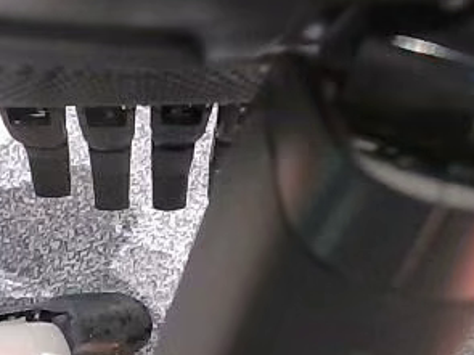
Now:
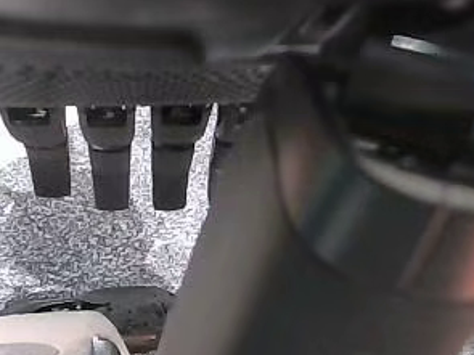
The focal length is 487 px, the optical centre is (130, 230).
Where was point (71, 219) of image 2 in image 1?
[31, 222]
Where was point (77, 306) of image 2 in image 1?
[36, 314]
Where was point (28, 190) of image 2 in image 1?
out of view
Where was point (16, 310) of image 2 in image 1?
out of view
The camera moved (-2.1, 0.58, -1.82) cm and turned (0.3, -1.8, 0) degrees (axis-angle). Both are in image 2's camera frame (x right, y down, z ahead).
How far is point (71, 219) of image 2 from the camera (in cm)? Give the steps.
Match in image 1: (31, 222)
Lens distortion: small
With the camera's turn undone = (31, 222) rotated by (-0.3, 1.8, 0) degrees = (47, 225)
Parallax in x = 47 - 71 = -24 px
Pixels from centre = 47 - 130 = -83 px
Depth = (focal length × move right - pixels from centre × move ahead) / parallax = (487 × (-2.1) - (-83) × (-1.82)) / (-24) = (-1022.7 - 151.06) / (-24) = -1173.76 / (-24) = 48.9 cm
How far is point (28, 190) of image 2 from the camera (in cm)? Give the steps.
Match in image 1: out of view, so can't triangulate
Estimated depth ≈ 49.4 cm
